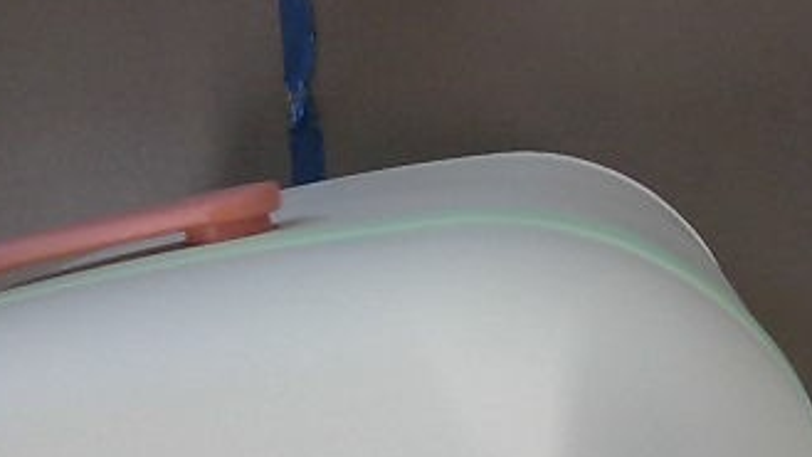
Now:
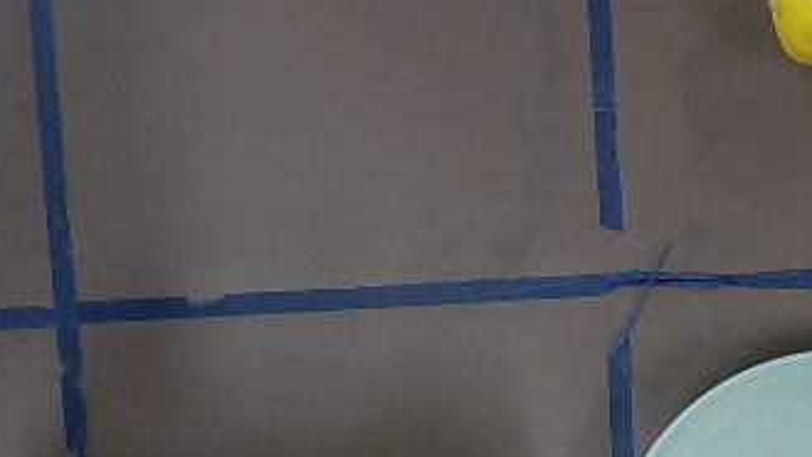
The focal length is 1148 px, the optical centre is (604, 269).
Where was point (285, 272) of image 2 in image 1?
out of view
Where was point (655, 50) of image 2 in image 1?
out of view
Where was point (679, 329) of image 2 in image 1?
out of view
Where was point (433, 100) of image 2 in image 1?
out of view
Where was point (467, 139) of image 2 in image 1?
out of view
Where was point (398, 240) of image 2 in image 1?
out of view
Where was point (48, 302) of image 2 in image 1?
out of view
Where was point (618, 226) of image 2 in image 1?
out of view
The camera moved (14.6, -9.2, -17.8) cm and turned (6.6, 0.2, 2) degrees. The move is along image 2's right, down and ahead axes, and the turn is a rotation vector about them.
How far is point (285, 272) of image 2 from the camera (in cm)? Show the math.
In image 1: out of view, so can't triangulate
Depth by eye ≈ 50.4 cm
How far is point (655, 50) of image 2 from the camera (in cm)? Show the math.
In image 1: out of view, so can't triangulate
Depth by eye ≈ 49.5 cm
